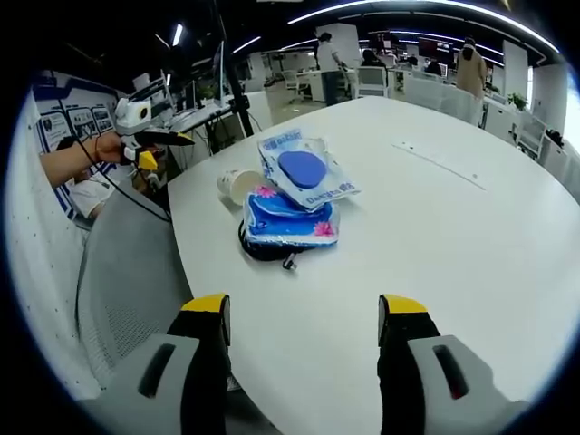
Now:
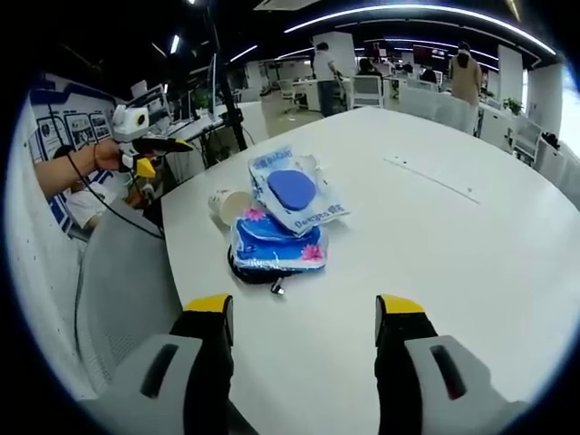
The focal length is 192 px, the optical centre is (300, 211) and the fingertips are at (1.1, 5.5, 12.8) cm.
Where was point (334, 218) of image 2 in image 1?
[345, 196]
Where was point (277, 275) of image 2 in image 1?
[290, 250]
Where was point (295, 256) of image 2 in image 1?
[307, 231]
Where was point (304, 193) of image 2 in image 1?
[315, 172]
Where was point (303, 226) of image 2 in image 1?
[315, 202]
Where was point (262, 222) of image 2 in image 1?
[273, 199]
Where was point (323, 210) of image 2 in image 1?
[335, 188]
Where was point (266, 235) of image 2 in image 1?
[278, 210]
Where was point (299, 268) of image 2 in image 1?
[312, 244]
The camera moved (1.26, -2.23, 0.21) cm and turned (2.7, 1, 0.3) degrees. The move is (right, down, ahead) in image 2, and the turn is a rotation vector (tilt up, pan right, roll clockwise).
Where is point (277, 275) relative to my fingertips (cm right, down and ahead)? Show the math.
In image 1: (290, 250)
Lens distortion: too large to triangulate
Estimated depth ≈ 26.1 cm
Right of the camera ≈ -3.3 cm
Down from the camera ≈ 9.1 cm
Offset = (right, down, depth) − fingertips = (-3.3, 9.1, 26.1) − (1.1, 5.5, 12.8) = (-4.4, 3.6, 13.3) cm
Between the fingers? no
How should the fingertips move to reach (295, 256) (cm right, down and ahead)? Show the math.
In image 1: (307, 231)
Lens distortion: small
With the camera's turn undone = (307, 231) rotated by (-2.7, -1, -0.3) degrees = (304, 240)
Disparity in y = 240 − 256 = -16 px
Pixels from centre = 240 − 211 = 29 px
Depth = (focal length × move down − pixels from centre × move ahead) ÷ disparity = (192 × (-2.23) − 29 × 0.21) ÷ (-16) = (-428.16 − 6.09) ÷ (-16) = -434.25 ÷ (-16) = 27.1 cm
Right of the camera = (x − centre x) × depth ÷ focal length = (295 − 300) × 27.1 ÷ 192 = -0.7 cm
Down from the camera = (y − centre y) × depth ÷ focal length = (256 − 211) × 27.1 ÷ 192 = 6.4 cm
Offset = (right, down, depth) − fingertips = (-0.7, 6.4, 27.1) − (1.1, 5.5, 12.8) = (-1.8, 0.9, 14.3) cm
Between the fingers? no
